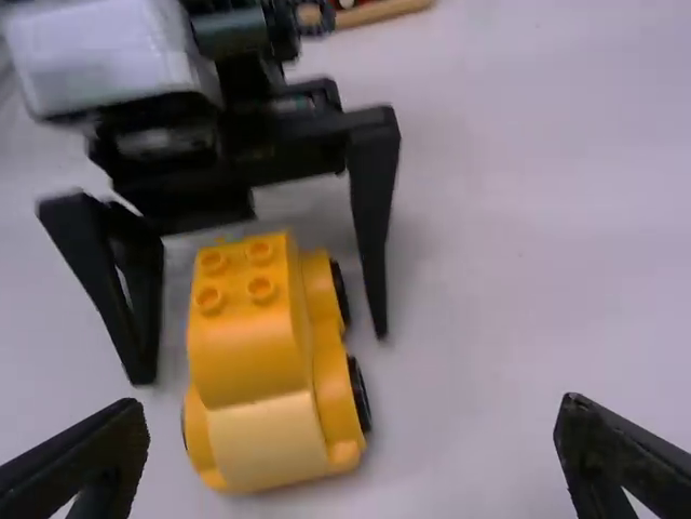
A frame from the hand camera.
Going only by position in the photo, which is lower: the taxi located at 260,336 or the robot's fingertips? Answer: the robot's fingertips
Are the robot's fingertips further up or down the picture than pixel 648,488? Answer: up
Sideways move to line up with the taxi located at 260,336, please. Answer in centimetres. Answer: left 2.6
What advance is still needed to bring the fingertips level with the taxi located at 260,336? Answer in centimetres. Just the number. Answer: 3.2
